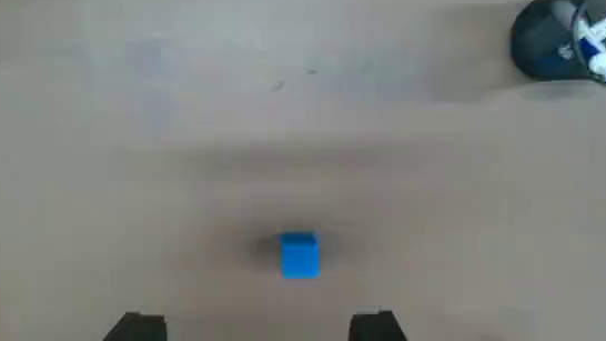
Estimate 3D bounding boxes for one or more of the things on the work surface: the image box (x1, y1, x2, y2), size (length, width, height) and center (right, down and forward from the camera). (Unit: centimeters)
blue cube: [280, 232, 320, 279]; [3.6, 3.5, 3.9]; [-0.5, 8.4, 43.5] cm

